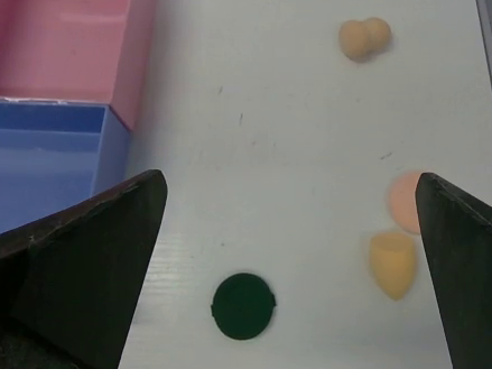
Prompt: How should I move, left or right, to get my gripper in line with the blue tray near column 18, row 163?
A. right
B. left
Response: B.

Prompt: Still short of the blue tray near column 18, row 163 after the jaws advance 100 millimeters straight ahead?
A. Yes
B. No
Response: A.

